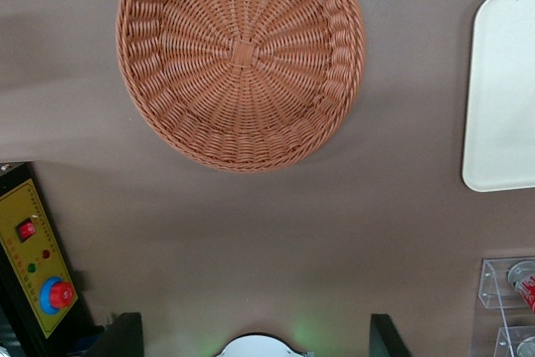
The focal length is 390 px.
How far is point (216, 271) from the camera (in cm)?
65.9
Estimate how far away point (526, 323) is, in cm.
67.2
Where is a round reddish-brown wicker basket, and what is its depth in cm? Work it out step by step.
Location: (240, 46)
Edge pixels: (119, 62), (362, 62)
Span in pixels = 362 - 119 = 243 px
Actual span ≈ 28.9 cm
Distance from the camera = focal length × actual span / span in pixels = 390 × 28.9 / 243 = 46.4 cm
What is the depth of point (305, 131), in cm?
50.8
